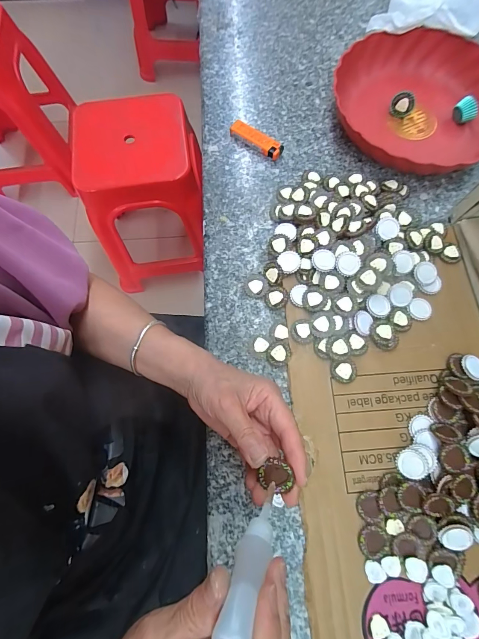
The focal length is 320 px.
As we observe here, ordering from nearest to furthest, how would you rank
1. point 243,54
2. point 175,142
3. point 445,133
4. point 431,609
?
point 431,609, point 445,133, point 243,54, point 175,142

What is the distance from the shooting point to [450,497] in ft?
0.96

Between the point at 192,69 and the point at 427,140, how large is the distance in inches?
56.69

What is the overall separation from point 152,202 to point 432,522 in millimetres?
803

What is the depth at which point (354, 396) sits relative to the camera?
13.64 inches

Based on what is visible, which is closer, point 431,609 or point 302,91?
point 431,609

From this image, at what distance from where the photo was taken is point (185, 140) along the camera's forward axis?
0.76 metres

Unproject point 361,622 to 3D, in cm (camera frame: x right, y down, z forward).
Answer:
(10.7, 26.4, 29.0)

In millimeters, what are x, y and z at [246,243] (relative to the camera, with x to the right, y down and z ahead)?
(9, -99, 411)

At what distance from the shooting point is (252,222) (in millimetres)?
419

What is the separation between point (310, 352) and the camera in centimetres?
35.8

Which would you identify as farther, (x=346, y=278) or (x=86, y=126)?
(x=86, y=126)

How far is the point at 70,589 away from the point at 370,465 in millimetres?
342

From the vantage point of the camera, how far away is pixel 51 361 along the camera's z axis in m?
0.24

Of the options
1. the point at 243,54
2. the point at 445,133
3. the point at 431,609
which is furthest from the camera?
the point at 243,54

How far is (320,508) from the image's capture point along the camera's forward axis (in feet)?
1.05

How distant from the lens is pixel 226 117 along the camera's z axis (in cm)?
47.0

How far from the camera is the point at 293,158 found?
446 mm

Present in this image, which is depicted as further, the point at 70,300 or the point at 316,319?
the point at 316,319

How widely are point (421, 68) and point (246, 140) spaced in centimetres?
29.9

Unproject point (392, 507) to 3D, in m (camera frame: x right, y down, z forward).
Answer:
(0.145, 0.177, 0.309)

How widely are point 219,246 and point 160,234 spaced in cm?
90.6

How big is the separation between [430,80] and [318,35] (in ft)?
0.64
